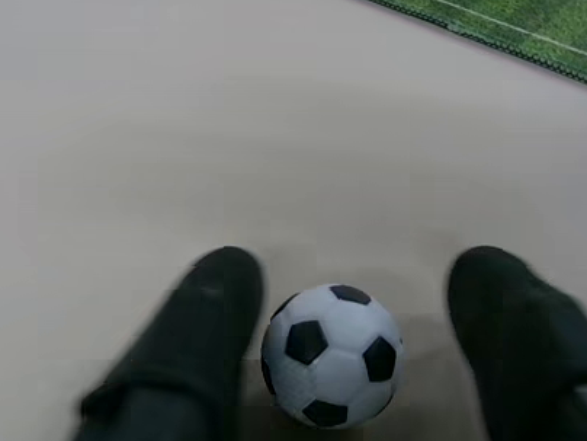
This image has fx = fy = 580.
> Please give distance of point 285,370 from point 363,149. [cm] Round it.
The distance from point 285,370 to point 363,149 is 7 cm.
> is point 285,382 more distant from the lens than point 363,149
no
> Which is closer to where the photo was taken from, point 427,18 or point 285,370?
Of the two, point 427,18 and point 285,370, the one nearest the camera is point 285,370.
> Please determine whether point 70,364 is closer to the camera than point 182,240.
yes
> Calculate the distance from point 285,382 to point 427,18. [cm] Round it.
The distance separating point 285,382 and point 427,18 is roughly 15 cm.
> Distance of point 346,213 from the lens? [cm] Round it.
The camera's distance to point 346,213 comes out to 13 cm.
